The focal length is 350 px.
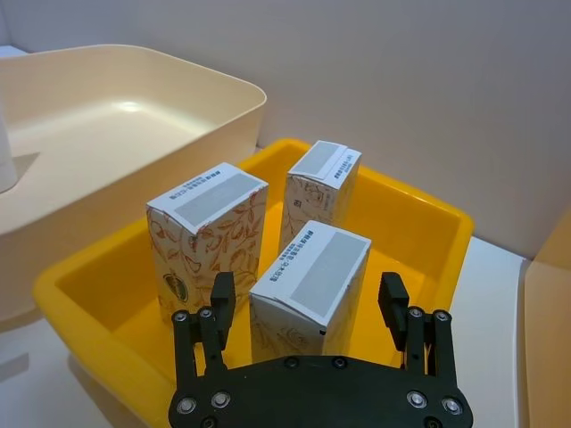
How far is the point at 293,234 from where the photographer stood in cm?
24.6

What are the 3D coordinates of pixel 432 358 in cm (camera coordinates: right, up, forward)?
(5.6, -5.5, 13.3)

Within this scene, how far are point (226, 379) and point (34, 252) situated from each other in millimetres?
152

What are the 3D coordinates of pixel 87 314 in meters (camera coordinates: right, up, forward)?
(-0.089, -0.045, 0.156)

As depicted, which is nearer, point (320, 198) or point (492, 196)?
point (320, 198)

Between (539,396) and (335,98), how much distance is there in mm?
311

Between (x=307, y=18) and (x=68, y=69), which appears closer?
(x=307, y=18)

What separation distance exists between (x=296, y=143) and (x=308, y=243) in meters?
0.178

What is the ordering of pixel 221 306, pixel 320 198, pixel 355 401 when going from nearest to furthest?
1. pixel 355 401
2. pixel 221 306
3. pixel 320 198

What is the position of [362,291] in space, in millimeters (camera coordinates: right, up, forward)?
(62, -64, 289)

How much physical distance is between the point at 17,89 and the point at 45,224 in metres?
0.275

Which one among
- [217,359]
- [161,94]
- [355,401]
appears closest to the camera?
[355,401]

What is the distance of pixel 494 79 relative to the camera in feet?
1.005

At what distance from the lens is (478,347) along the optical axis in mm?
266

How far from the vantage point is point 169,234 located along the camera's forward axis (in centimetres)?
17.6

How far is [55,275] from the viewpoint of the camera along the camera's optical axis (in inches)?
6.69

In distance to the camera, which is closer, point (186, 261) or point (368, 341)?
point (186, 261)

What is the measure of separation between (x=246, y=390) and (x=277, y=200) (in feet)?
0.796

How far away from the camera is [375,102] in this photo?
366 mm

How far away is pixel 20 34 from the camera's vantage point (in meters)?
0.595

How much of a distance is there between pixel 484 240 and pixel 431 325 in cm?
28.5

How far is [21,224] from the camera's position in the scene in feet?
0.596

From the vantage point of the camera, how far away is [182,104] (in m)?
0.463
